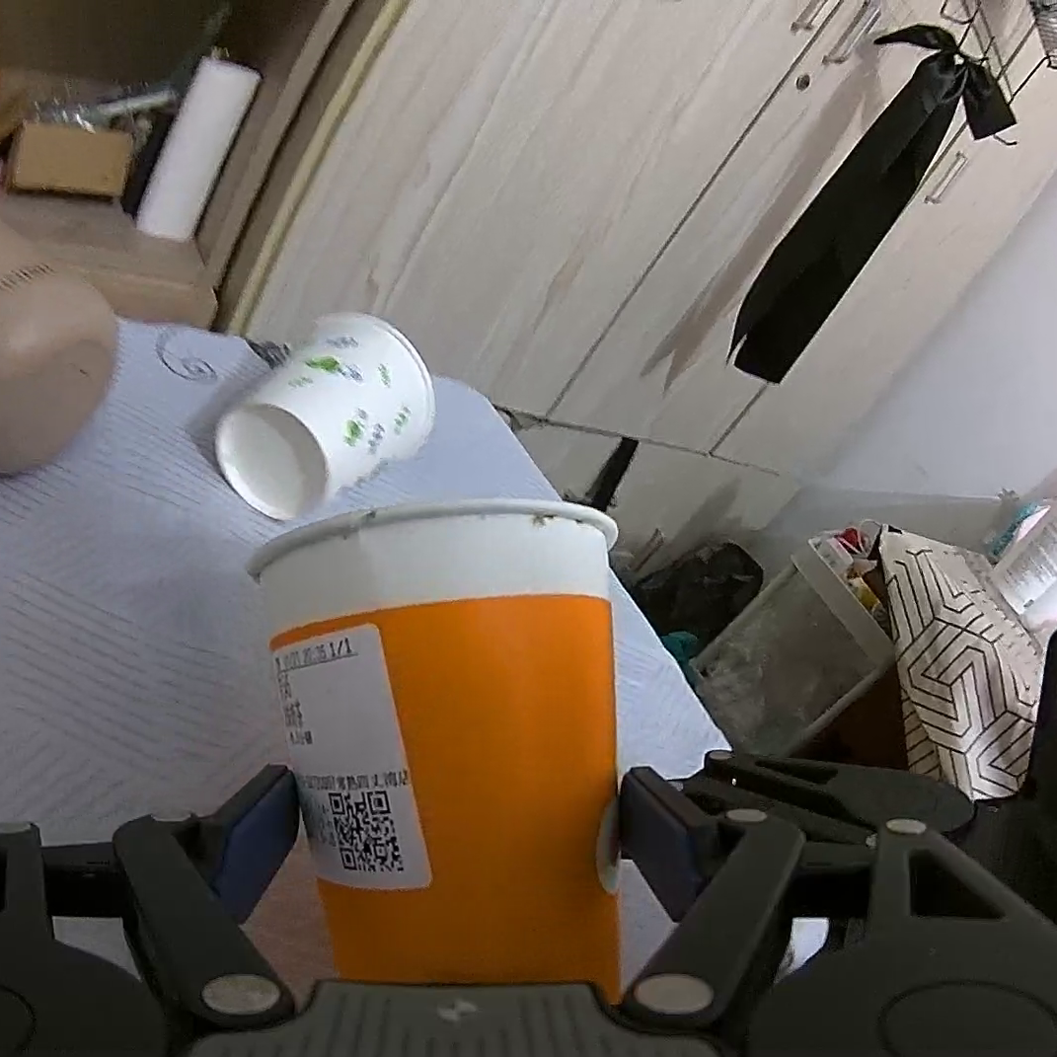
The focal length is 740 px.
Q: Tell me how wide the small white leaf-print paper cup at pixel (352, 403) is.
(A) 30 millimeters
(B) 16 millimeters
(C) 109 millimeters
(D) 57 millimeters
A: D
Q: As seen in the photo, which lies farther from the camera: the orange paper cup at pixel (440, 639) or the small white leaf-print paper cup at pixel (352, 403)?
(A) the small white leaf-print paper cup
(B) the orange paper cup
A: A
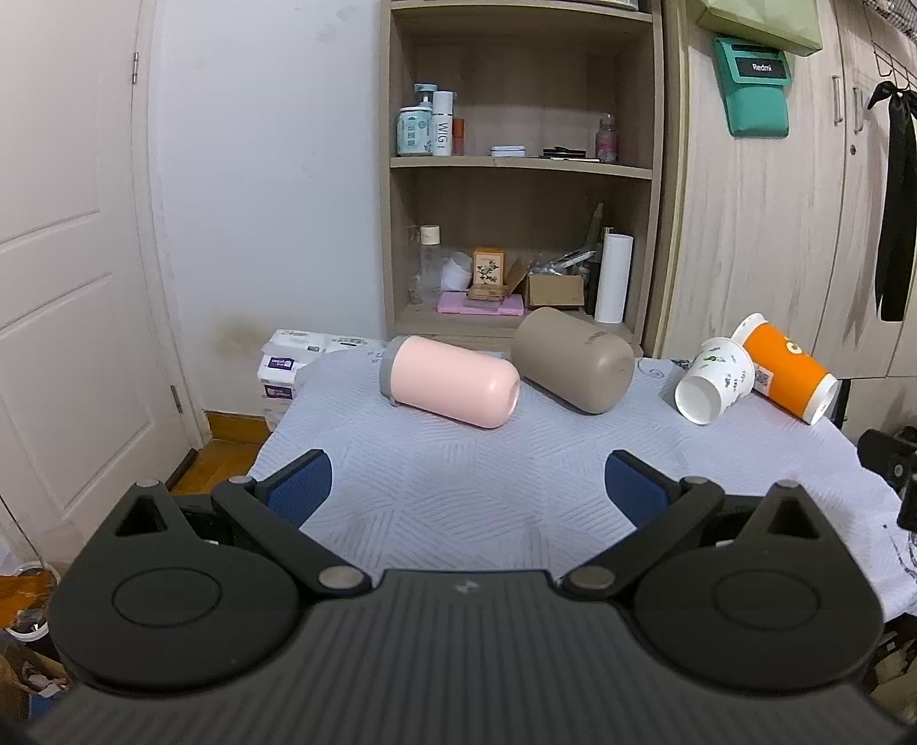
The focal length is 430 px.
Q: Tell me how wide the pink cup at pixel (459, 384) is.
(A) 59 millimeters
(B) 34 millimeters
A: A
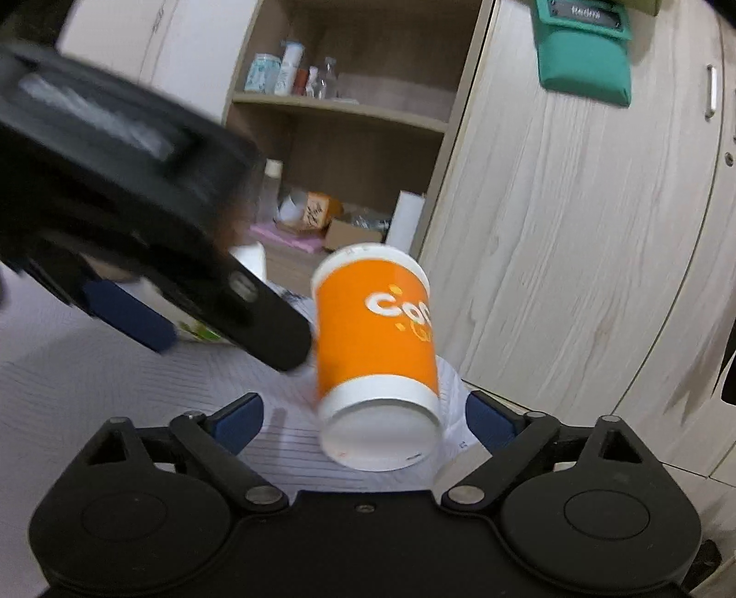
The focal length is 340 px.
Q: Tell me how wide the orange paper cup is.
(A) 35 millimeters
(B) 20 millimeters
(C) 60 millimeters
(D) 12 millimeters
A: C
